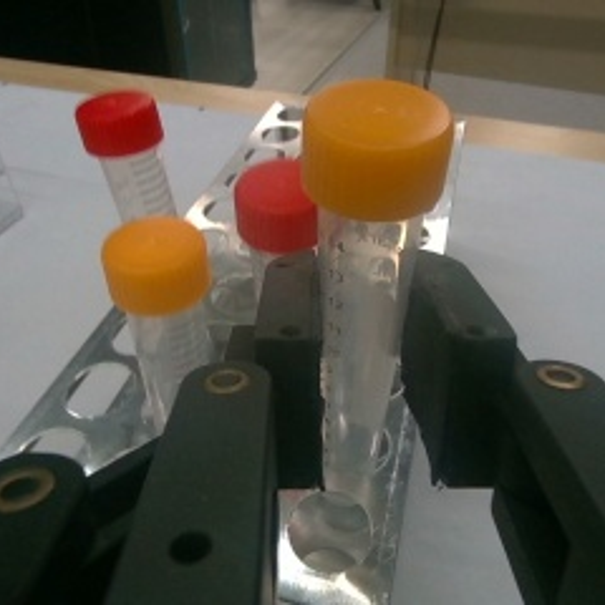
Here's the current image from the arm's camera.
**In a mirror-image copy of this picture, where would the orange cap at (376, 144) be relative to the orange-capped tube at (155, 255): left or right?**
Left.

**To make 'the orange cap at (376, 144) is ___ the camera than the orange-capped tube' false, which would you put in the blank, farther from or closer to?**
Farther from.

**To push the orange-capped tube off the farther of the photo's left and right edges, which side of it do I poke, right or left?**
Left.

